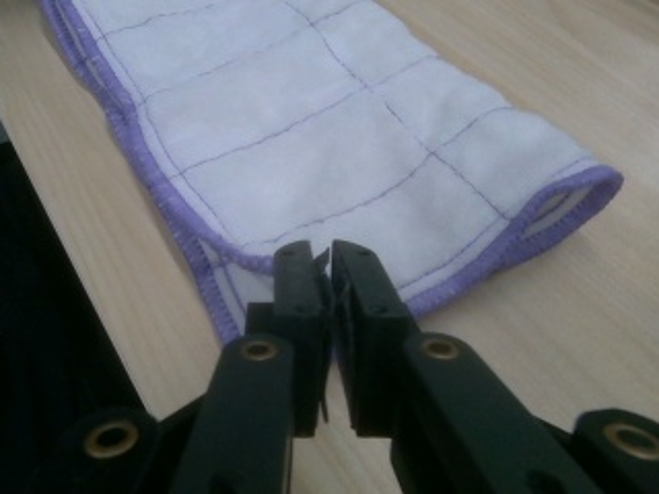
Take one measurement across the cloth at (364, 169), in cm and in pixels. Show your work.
Real size ≈ 16.4 cm
Endpoints: (134, 169), (612, 169)
Size in the image = 612 - 134 = 478 px
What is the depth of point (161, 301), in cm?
15.4
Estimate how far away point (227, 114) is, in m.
0.187
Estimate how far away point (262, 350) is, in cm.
7.2
